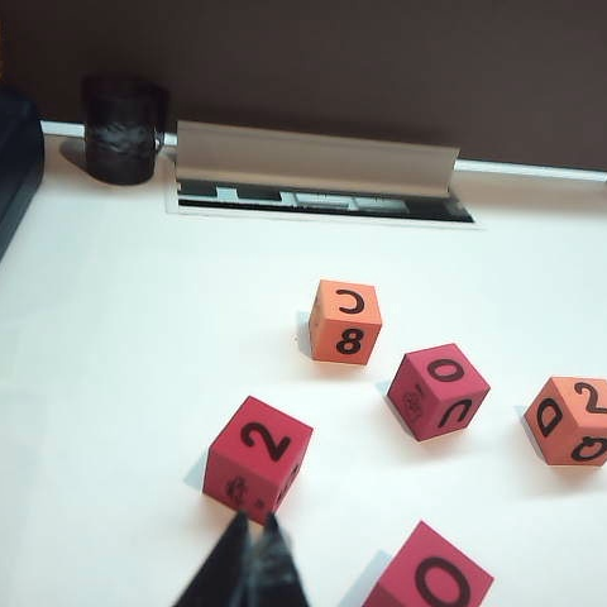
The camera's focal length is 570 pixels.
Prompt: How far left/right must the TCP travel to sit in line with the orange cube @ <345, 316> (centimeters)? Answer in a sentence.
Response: Measured left/right from the fingertips, the orange cube @ <345, 316> sits 3 centimeters right.

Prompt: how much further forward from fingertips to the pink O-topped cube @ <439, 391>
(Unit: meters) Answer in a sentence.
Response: The approach-axis offset between the TCP and the pink O-topped cube @ <439, 391> is 0.28 meters.

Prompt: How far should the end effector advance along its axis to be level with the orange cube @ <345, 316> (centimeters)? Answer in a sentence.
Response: The orange cube @ <345, 316> lies ahead of the gripper tips, along the gripper axis, by 34 centimeters.

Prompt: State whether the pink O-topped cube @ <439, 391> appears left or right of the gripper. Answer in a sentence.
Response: The pink O-topped cube @ <439, 391> is positioned to the gripper's right.

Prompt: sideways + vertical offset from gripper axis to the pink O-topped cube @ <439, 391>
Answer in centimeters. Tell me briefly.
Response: Move the gripper 10 centimeters right and 18 centimeters down.

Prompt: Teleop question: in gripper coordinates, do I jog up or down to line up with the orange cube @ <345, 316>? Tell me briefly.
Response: The gripper should go down.

